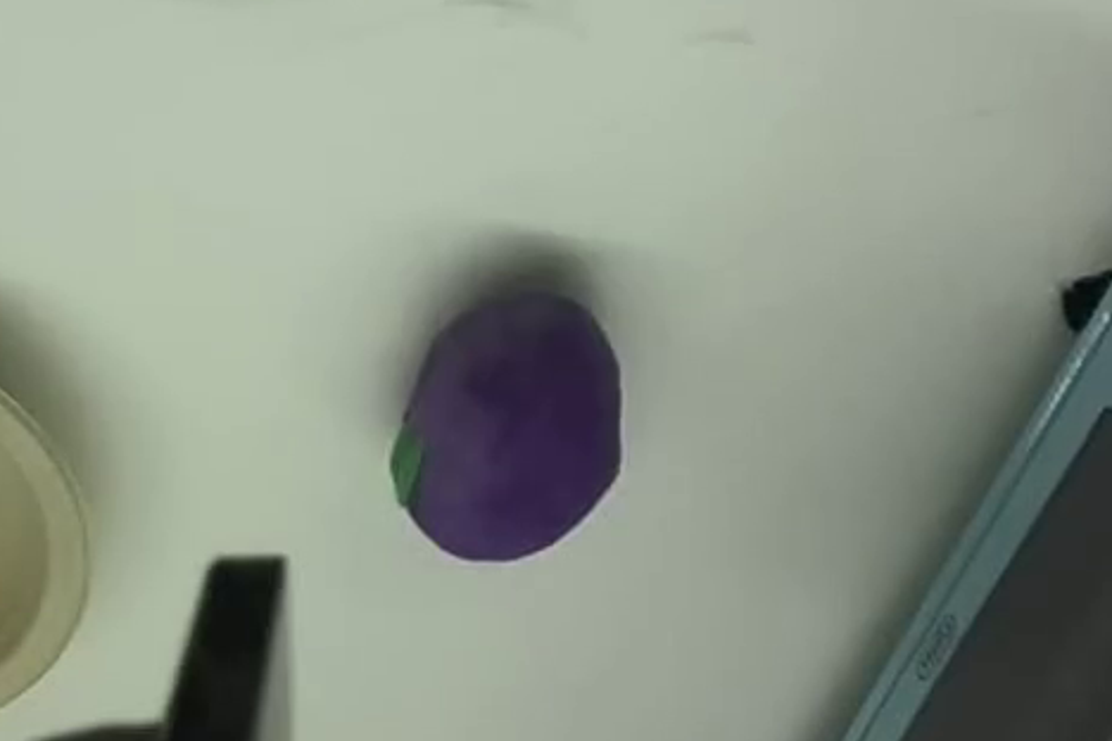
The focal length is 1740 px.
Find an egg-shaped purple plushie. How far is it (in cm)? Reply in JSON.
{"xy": [512, 426], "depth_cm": 51.1}
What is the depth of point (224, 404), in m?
0.57
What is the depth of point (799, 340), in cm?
56.7
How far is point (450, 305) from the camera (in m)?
0.56
